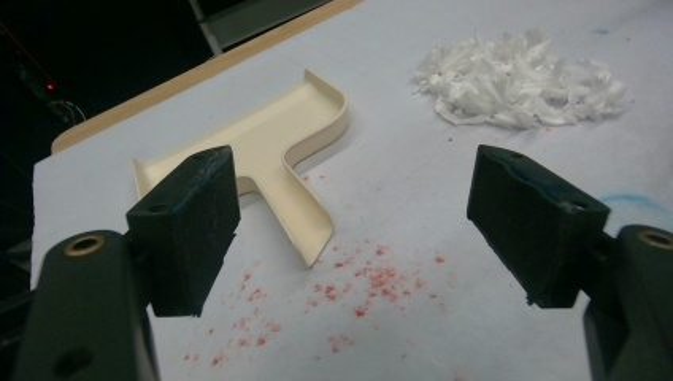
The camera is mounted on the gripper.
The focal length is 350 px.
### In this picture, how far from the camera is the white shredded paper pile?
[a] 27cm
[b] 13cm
a

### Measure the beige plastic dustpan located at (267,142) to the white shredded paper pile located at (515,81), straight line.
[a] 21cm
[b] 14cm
a

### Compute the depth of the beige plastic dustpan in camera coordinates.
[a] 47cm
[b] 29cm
b

